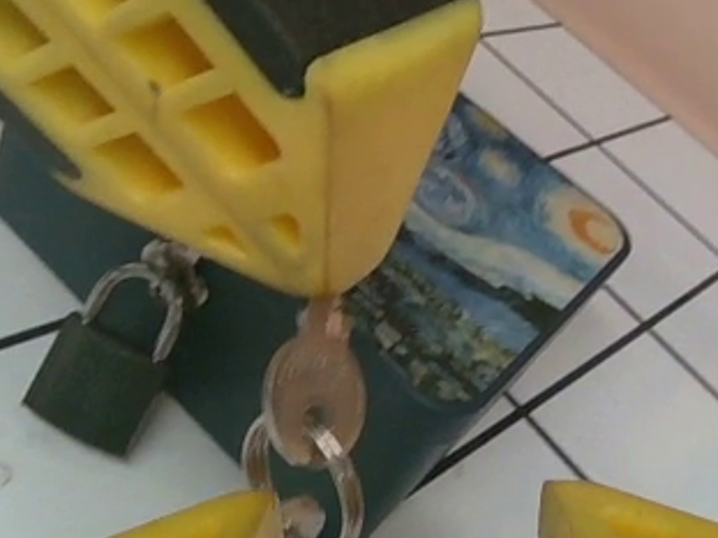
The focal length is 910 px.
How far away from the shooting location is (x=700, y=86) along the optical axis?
0.585 meters

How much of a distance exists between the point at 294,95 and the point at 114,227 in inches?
7.19

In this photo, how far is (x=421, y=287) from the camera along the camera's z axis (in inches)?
9.54

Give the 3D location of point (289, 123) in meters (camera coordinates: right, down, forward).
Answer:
(-0.007, -0.015, 0.094)

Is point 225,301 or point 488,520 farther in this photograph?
point 488,520

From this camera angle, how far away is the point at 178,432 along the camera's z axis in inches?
10.72

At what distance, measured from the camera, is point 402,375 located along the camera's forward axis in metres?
0.219

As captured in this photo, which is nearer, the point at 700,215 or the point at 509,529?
the point at 509,529

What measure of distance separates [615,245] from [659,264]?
0.164 metres

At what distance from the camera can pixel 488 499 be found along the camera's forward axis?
302 mm

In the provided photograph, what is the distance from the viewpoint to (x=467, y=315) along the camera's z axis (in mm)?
242

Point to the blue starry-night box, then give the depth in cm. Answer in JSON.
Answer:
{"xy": [509, 238], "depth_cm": 27.3}

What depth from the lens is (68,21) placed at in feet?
0.312

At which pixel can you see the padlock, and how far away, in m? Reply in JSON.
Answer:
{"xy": [102, 377], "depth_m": 0.247}

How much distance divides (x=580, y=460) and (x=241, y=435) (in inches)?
5.17

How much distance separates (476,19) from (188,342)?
0.175m

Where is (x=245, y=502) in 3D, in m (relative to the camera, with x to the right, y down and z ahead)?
(-0.011, 0.022, 0.088)

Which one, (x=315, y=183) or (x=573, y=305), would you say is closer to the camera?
(x=315, y=183)

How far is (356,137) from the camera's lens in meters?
0.097
